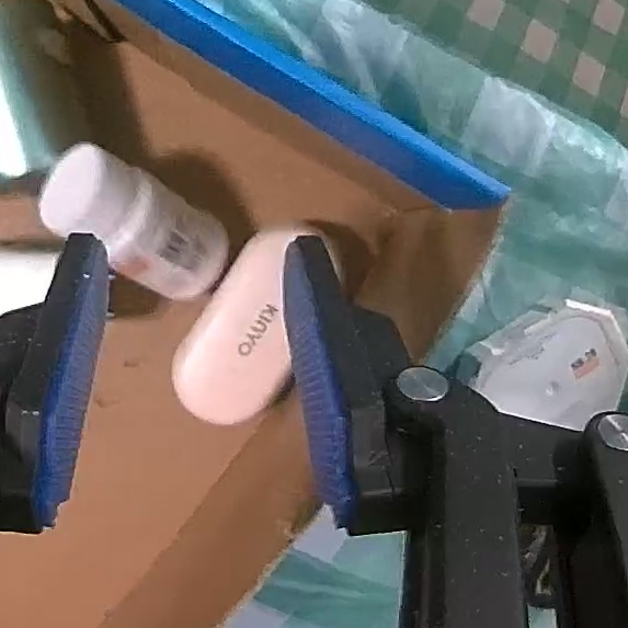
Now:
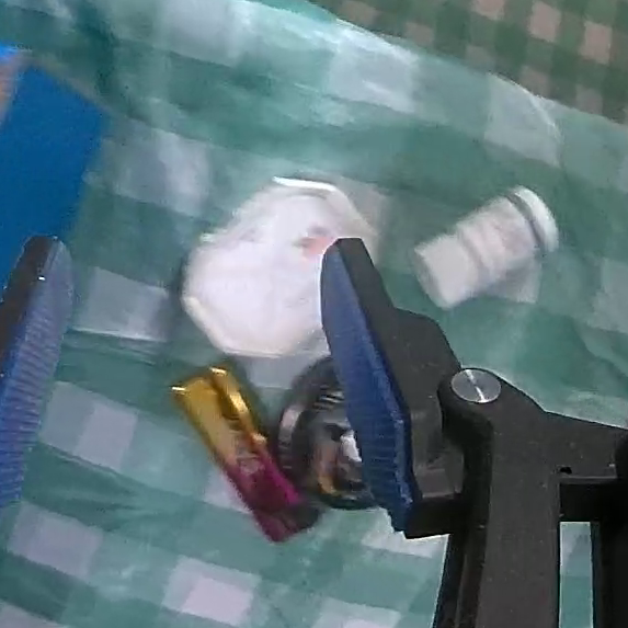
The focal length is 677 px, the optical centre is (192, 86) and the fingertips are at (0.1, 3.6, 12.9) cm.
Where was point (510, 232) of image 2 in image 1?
out of view
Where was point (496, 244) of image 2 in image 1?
out of view
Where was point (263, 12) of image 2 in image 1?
[562, 125]
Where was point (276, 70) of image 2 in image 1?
[569, 187]
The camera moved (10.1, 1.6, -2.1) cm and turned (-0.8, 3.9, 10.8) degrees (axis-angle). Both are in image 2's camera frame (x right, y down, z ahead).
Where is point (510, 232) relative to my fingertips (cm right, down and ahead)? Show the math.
Same point in image 1: out of view, so can't triangulate
Depth ≈ 21.9 cm
Right of the camera ≈ 11.3 cm
Down from the camera ≈ 5.2 cm
Offset = (right, down, depth) - fingertips = (11.3, 5.2, 21.9) - (0.1, 3.6, 12.9) = (11.2, 1.6, 9.0) cm
If I closed now, would that point be between the fingertips? no
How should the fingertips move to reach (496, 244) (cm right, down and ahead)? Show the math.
Same point in image 1: out of view, so can't triangulate
Depth ≈ 21.9 cm
Right of the camera ≈ 10.8 cm
Down from the camera ≈ 5.6 cm
Offset = (right, down, depth) - fingertips = (10.8, 5.6, 21.9) - (0.1, 3.6, 12.9) = (10.7, 2.0, 9.0) cm
If I closed now, would that point be between the fingertips? no
